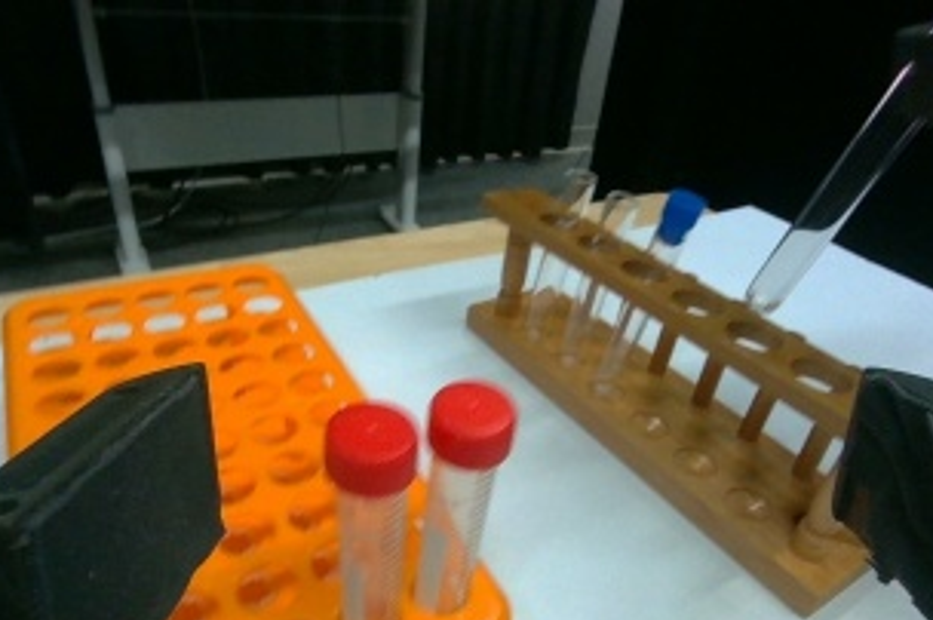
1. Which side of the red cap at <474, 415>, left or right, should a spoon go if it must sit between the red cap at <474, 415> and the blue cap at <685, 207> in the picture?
right
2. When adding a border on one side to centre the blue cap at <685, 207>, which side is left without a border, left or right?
left
